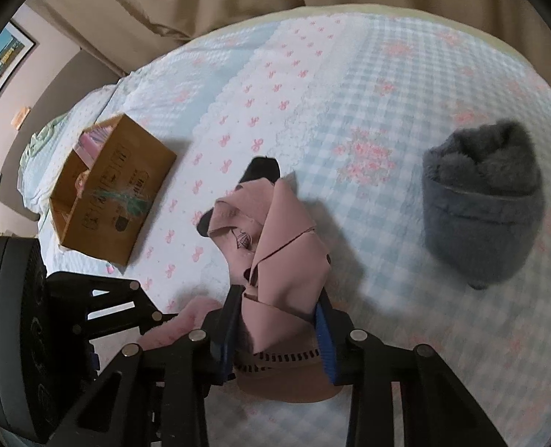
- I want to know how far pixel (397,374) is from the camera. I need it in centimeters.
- About 5.6 centimeters
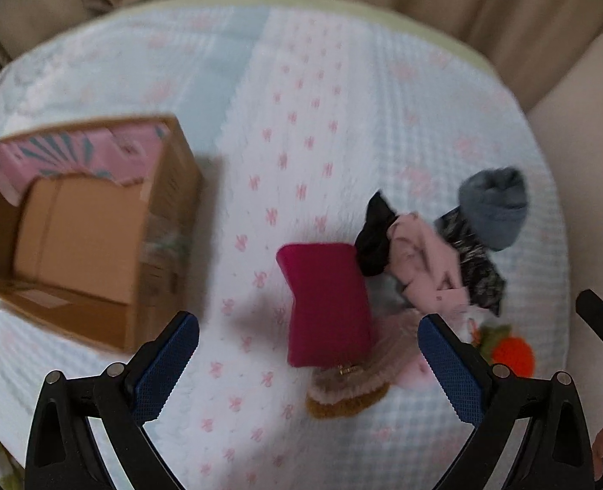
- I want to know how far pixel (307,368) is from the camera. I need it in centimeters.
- About 21.2 centimeters
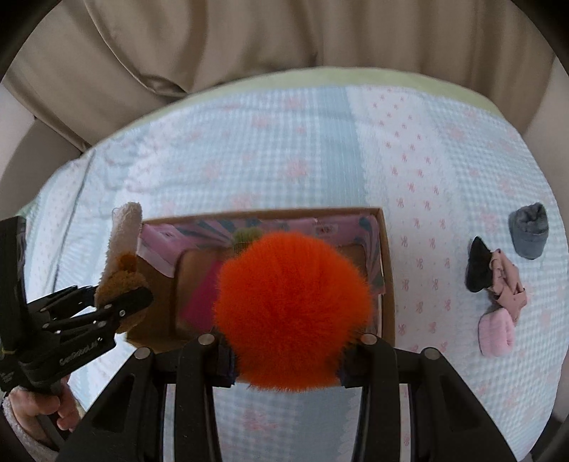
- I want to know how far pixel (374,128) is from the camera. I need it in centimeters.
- About 32.7 centimeters
